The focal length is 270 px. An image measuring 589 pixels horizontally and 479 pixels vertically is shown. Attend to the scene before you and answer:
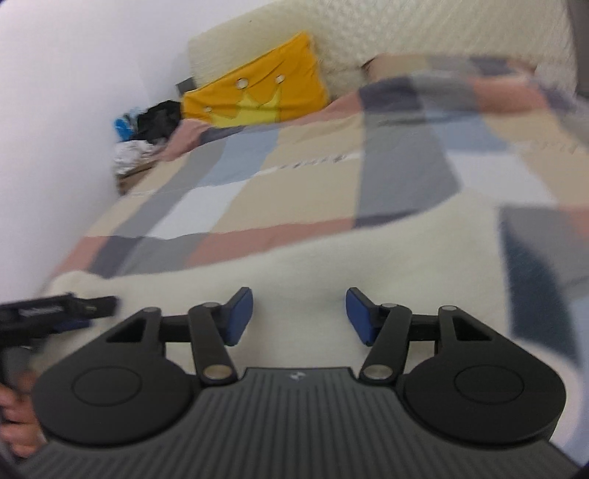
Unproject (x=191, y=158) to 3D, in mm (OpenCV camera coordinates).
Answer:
(-355, -224, 824)

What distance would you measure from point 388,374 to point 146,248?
0.512 m

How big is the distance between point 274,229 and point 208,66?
108.4cm

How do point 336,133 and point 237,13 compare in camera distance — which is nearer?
point 336,133

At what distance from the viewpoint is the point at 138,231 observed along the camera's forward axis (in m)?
0.528

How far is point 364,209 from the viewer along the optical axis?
14.74 inches

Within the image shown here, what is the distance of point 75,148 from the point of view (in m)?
0.982

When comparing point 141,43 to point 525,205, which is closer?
point 525,205

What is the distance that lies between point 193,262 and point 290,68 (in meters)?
0.810

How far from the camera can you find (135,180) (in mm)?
1177

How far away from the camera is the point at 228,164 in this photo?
0.699 m

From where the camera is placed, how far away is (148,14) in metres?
1.013

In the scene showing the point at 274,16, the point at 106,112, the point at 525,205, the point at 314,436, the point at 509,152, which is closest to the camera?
the point at 314,436

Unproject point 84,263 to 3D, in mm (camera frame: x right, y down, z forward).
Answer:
(-513, 85, 497)

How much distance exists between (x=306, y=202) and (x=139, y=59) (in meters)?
1.594

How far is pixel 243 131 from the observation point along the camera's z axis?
832 mm

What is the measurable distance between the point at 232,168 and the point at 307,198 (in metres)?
0.308

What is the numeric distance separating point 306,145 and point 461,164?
37.1 cm

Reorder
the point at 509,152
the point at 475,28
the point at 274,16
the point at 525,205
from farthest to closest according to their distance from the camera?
the point at 274,16 → the point at 475,28 → the point at 509,152 → the point at 525,205

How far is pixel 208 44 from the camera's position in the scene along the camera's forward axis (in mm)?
1016

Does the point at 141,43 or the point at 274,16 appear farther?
the point at 141,43

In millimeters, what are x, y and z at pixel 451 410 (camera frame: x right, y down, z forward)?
(30, 36, 39)

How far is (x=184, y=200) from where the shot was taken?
591mm
